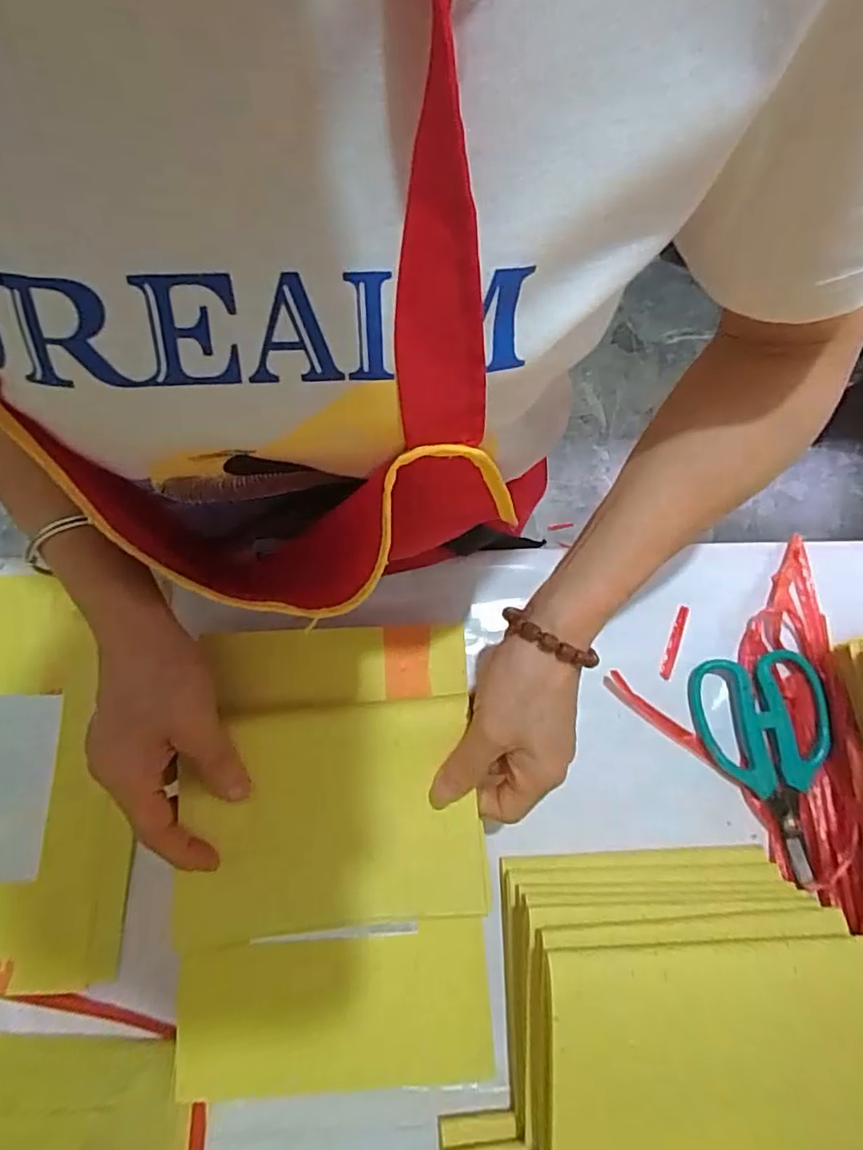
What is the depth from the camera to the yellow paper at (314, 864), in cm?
32.6
